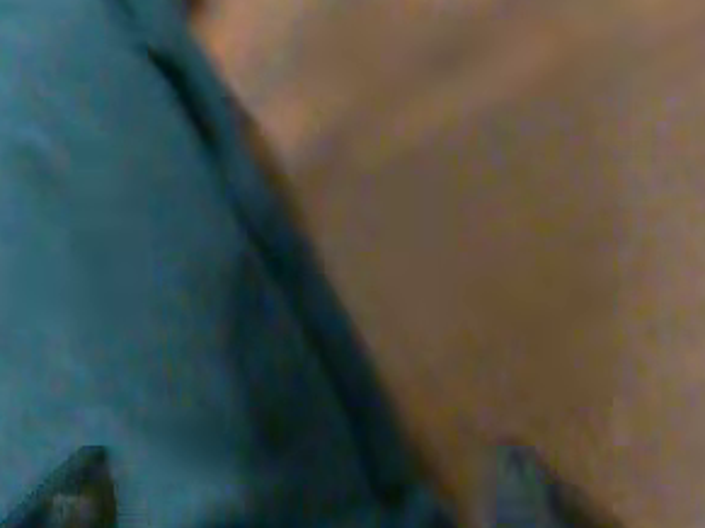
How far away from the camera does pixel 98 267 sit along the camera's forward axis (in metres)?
0.14

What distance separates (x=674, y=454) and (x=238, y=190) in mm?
79

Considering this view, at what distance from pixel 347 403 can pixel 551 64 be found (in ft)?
0.21

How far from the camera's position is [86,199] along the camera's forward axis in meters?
0.14

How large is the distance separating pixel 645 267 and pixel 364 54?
0.06 meters

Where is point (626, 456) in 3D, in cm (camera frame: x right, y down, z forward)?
(4.0, 2.8, 12.1)

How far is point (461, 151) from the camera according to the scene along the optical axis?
0.13 meters

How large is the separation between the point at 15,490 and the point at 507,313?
93 mm

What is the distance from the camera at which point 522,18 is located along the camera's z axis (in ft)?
0.41

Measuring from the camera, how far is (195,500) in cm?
13.2

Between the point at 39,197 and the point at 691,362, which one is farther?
the point at 39,197

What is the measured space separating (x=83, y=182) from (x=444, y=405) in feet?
0.24

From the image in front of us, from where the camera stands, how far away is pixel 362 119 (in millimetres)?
130

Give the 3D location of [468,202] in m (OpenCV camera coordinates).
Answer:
(0.018, -0.010, 0.126)

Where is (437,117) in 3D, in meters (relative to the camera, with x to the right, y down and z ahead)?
(0.013, -0.024, 0.127)

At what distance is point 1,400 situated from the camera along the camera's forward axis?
0.14 metres

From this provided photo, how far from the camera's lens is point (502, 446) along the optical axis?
0.409ft

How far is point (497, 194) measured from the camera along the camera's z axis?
0.12 metres

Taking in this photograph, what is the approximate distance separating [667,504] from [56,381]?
0.10 meters

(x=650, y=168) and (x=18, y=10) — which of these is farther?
(x=18, y=10)
